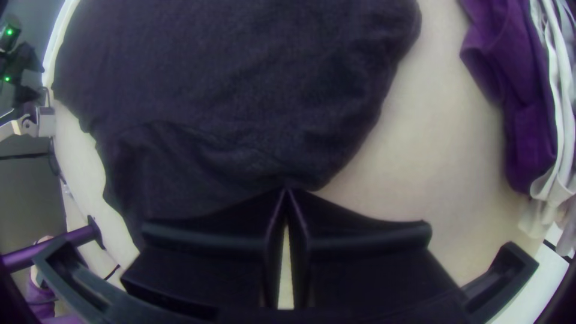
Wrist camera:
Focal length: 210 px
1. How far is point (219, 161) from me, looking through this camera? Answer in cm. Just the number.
12.9
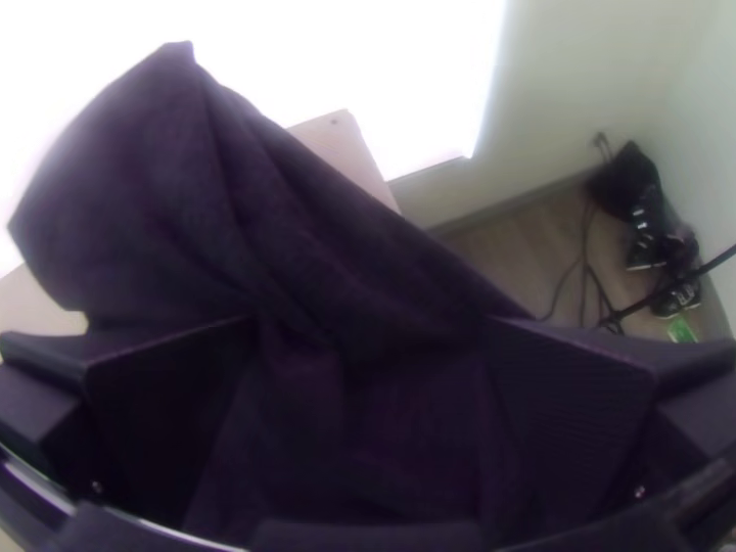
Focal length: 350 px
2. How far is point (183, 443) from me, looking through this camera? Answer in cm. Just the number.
6.9
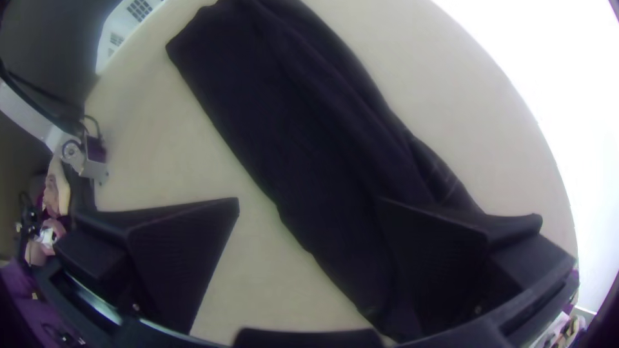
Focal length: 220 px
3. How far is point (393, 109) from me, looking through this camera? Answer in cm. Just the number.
24.2
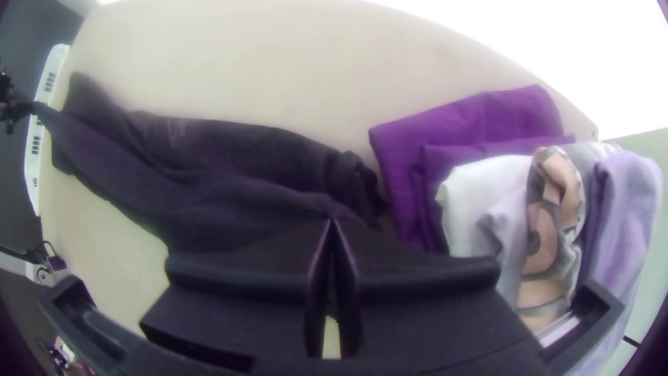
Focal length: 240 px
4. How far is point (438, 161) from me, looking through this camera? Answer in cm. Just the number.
15.7
